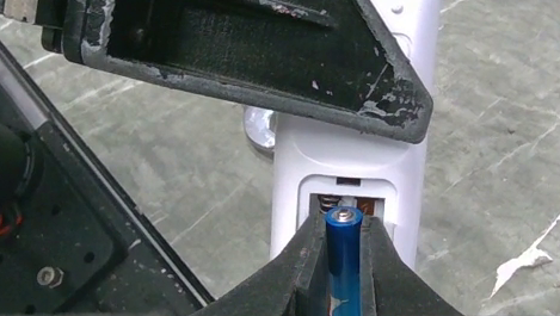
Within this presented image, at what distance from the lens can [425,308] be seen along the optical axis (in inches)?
3.14

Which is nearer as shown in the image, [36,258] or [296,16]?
[296,16]

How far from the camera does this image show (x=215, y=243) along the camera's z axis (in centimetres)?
29.4

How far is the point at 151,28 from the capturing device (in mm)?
130

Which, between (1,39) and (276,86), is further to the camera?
(1,39)

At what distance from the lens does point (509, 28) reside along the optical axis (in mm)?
293

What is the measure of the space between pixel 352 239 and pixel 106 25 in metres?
0.074

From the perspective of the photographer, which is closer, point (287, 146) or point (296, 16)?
point (296, 16)

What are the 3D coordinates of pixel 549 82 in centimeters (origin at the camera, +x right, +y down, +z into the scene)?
(15.2, -4.3, 27.2)

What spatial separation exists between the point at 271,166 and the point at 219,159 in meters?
0.033

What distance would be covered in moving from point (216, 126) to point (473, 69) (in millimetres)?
157

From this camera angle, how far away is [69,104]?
0.367 m

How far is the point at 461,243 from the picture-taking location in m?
0.252

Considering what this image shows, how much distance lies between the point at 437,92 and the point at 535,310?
13.0 cm

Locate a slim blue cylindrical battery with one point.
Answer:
[344,272]

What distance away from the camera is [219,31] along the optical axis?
13.0 centimetres

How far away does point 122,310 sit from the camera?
0.292 meters

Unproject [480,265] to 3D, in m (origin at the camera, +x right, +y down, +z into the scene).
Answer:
(0.100, 0.054, 0.245)
